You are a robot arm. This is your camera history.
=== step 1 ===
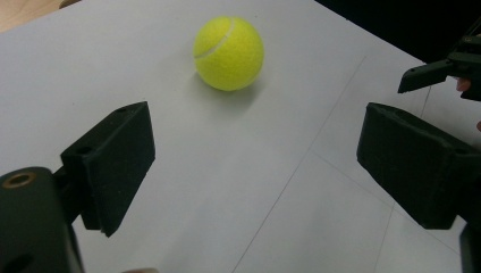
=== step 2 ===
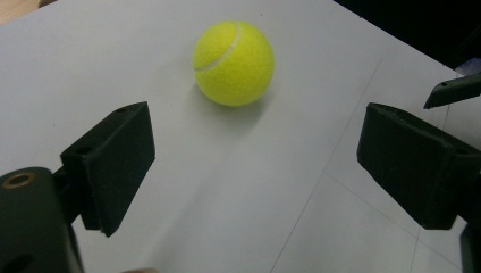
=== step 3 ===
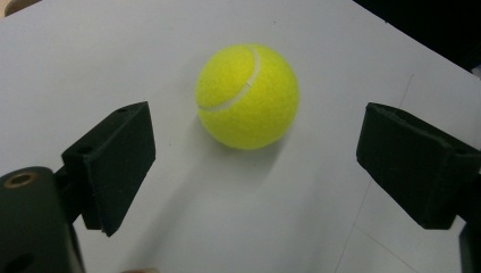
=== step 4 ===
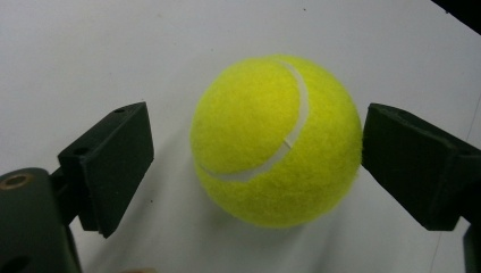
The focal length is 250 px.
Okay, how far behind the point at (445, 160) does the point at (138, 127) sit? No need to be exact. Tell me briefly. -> About 23 mm further away.
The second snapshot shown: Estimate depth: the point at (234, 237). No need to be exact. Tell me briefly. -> 169 mm.
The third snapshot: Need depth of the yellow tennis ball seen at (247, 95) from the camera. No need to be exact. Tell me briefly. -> About 131 mm.
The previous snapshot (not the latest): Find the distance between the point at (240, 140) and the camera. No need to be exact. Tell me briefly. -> The depth is 143 mm.
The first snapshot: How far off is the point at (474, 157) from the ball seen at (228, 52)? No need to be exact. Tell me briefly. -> The distance is about 173 mm.
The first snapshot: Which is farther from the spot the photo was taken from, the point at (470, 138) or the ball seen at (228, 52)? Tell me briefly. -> That would be the point at (470, 138).
